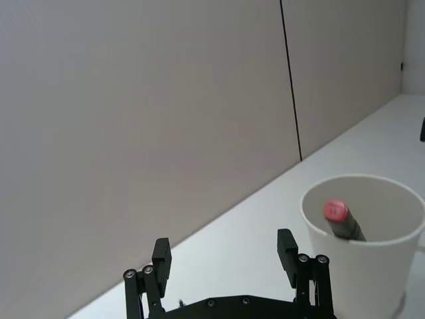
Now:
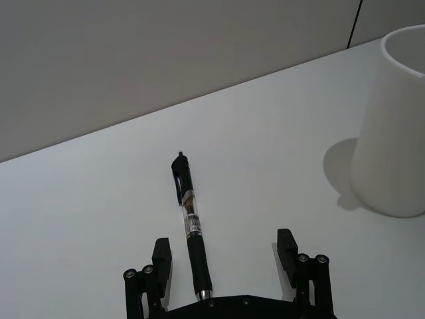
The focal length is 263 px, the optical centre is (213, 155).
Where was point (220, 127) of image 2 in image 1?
[211, 266]
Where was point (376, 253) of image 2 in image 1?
out of view
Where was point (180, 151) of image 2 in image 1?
[180, 300]
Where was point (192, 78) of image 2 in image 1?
[180, 225]
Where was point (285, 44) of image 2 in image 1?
[249, 176]
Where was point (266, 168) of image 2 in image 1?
hidden
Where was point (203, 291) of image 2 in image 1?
out of view
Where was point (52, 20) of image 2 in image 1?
[68, 222]
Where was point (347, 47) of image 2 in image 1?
[301, 159]
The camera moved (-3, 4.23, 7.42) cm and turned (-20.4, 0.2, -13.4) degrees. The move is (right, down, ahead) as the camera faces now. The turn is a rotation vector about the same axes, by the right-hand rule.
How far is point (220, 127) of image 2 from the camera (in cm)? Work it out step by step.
In image 1: (211, 266)
Lens distortion: small
Without the rotation = (211, 266) rotated by (20.4, -0.2, 13.4) degrees = (197, 164)
Disparity in y = 164 - 127 = 37 px
Pixels from centre = 164 - 155 = 9 px
Depth = (focal length * move down - pixels from centre * move ahead) / disparity = (263 * 4.23 - 9 * 7.42) / 37 = (1112.49 - 66.78) / 37 = 1045.71 / 37 = 28.3 cm
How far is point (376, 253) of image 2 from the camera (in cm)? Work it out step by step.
In image 1: out of view, so can't triangulate
Depth by eye ~ 18.1 cm
